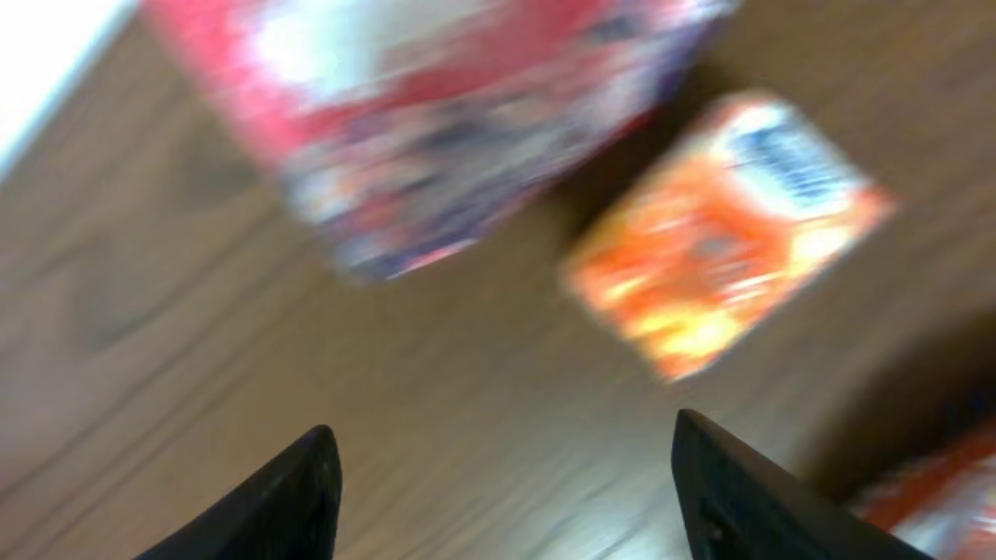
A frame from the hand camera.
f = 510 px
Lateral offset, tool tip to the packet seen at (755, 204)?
7.2 cm to the right
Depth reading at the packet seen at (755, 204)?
14.0 cm
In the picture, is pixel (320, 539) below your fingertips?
yes
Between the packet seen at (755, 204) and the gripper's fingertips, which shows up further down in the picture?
the gripper's fingertips
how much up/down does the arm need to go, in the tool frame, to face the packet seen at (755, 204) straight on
3.2 cm up
